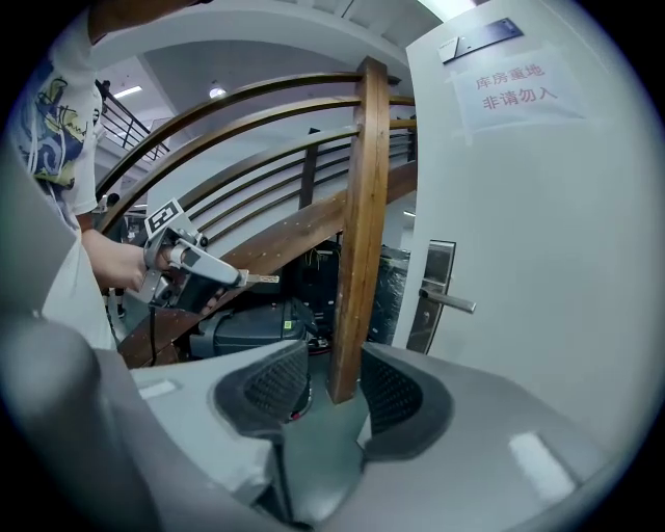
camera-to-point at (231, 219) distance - 1.612 m
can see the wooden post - yes
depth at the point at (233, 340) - 0.554 m
